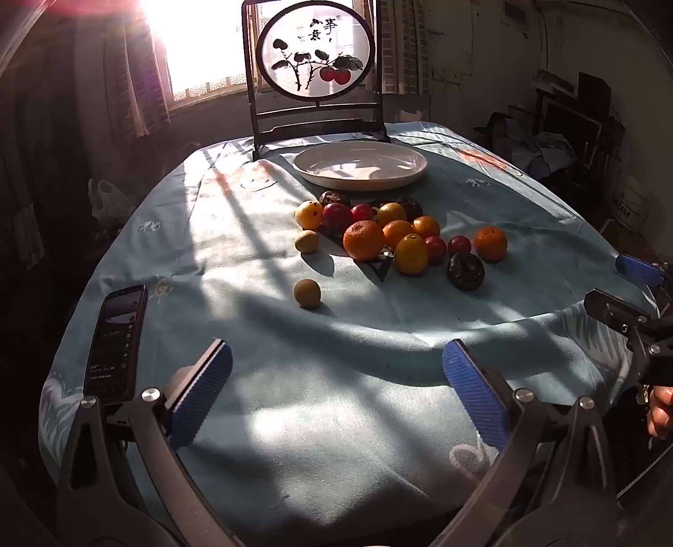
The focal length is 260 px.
Q: Which is farther away in this picture, the point at (364, 336) or the point at (291, 318)?
A: My answer is the point at (291, 318).
Q: Looking at this photo, what's the depth of the point at (264, 288)? A rough figure will do.
A: It's roughly 27 centimetres from the lens.
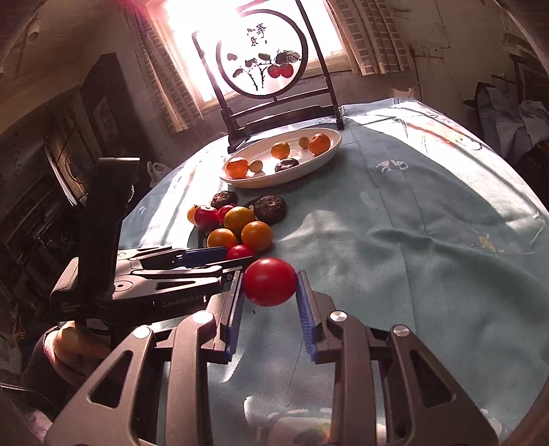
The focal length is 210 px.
Q: Which is farther away in this picture, the point at (124, 86) or the point at (184, 287)?
A: My answer is the point at (124, 86).
Q: Looking at this photo, what's the depth of the point at (154, 346)? A rough figure will do.
A: It's roughly 6 centimetres from the lens.
